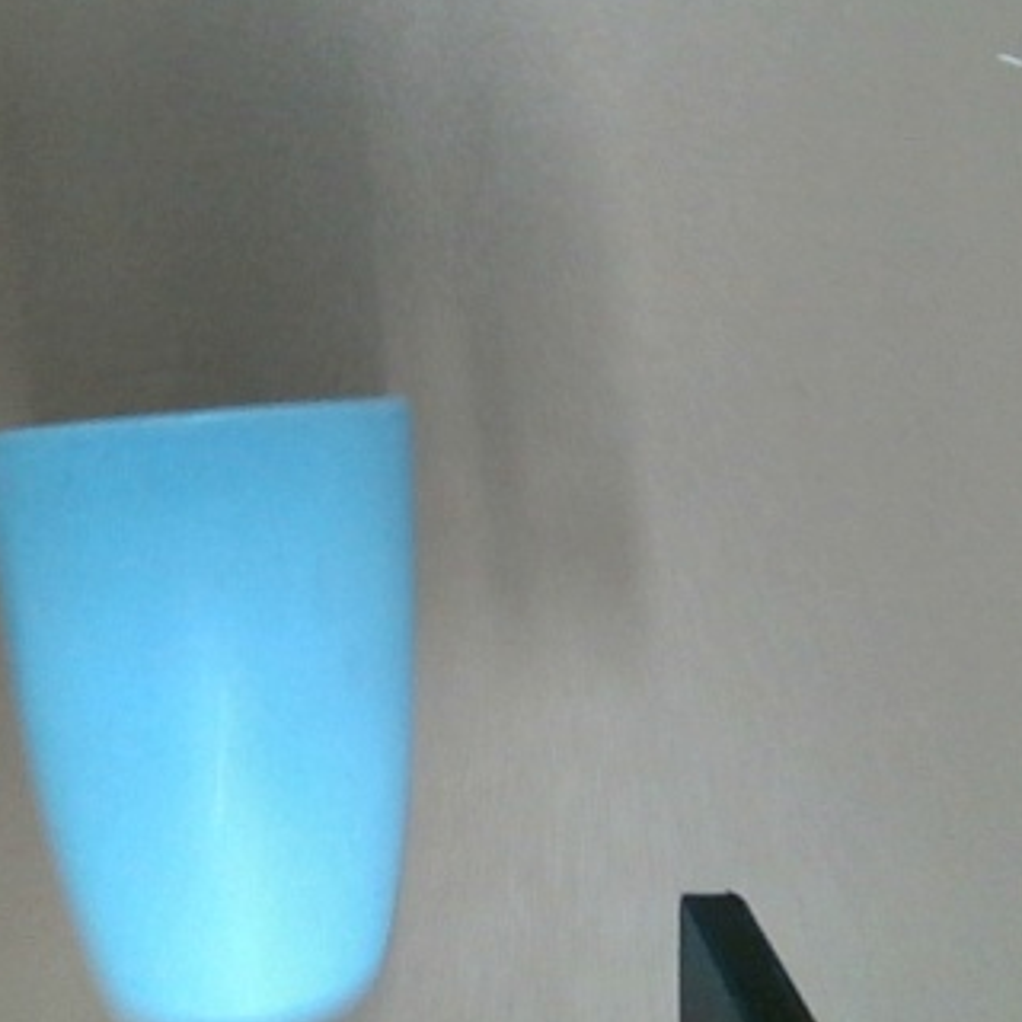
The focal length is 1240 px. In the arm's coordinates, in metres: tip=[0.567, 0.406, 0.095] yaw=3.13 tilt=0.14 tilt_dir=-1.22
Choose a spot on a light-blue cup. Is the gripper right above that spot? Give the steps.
Light-blue cup: pixel (205, 570)
Going straight down, the gripper lands at: (341, 847)
Gap right in the image ≈ -0.018 m
Gap up in the image ≈ 0.046 m
Image right, in the arm's axes = (cos(yaw), sin(yaw)) = (cos(3.13), sin(3.13)) = (-1.000, 0.012)
Image up, in the arm's axes = (-sin(yaw), cos(yaw)) = (-0.012, -1.000)
Move = gap right × image right + gap up × image up = -0.018 × (-1.000, 0.012) + 0.046 × (-0.012, -1.000) = (0.017, -0.046) m
New position = tip + move = (0.567, 0.406) + (0.017, -0.046) = (0.584, 0.360) m
Length of the move = √(0.017² + (-0.046)²) = 0.049 m
Lined up (within 0.02 m)? 0.049 ≥ 0.02, so no
